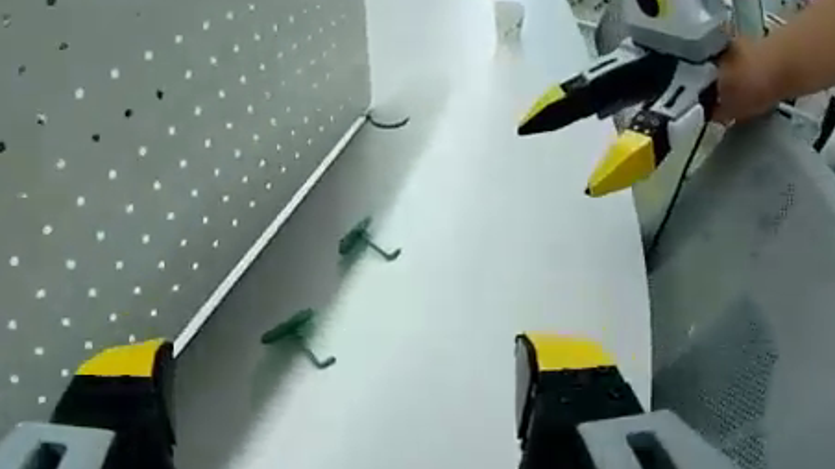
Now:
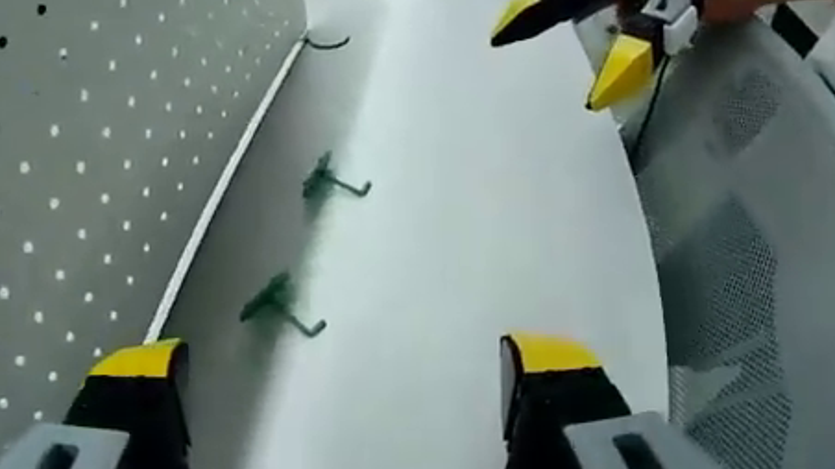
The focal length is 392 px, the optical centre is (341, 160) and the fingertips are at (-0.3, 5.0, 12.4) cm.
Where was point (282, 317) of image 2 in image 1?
[298, 348]
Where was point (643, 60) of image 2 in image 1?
[644, 152]
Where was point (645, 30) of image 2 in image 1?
[650, 126]
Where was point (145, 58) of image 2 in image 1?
[224, 110]
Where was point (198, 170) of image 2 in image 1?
[252, 213]
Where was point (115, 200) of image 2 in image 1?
[156, 240]
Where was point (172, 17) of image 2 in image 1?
[252, 79]
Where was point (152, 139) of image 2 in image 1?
[218, 178]
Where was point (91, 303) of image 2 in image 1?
[114, 323]
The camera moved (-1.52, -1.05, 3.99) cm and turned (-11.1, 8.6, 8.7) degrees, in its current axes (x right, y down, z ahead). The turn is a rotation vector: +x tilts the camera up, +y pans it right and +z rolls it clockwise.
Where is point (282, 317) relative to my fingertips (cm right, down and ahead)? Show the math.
Match in image 1: (298, 348)
Lens distortion: too large to triangulate
Depth ≈ 23.8 cm
Right of the camera ≈ -3.9 cm
Down from the camera ≈ 10.2 cm
From the fingertips = (right, down, depth) − fingertips = (-3.9, 10.2, 23.8) − (-0.3, 5.0, 12.4) = (-3.6, 5.2, 11.4) cm
Between the fingers? no
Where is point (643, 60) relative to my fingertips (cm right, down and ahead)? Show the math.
Match in image 1: (644, 152)
Lens distortion: too large to triangulate
Depth ≈ 15.1 cm
Right of the camera ≈ 15.5 cm
Down from the camera ≈ -5.2 cm
From the fingertips = (right, down, depth) − fingertips = (15.5, -5.2, 15.1) − (-0.3, 5.0, 12.4) = (15.8, -10.2, 2.7) cm
Between the fingers? no
